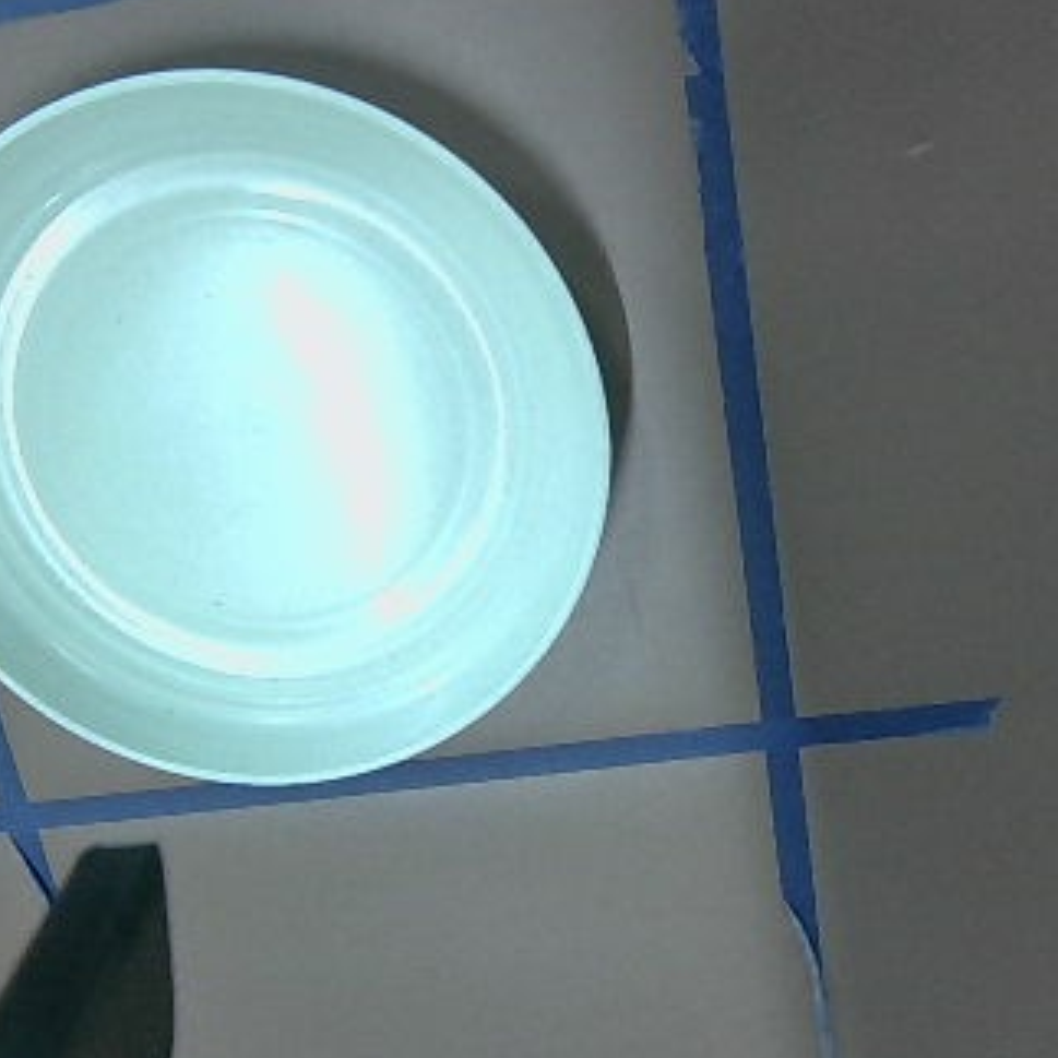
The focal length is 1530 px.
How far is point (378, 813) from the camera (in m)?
0.469
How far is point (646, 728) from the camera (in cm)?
45.1
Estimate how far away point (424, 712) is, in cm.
43.1
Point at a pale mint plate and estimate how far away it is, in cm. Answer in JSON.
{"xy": [244, 440], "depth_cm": 41.9}
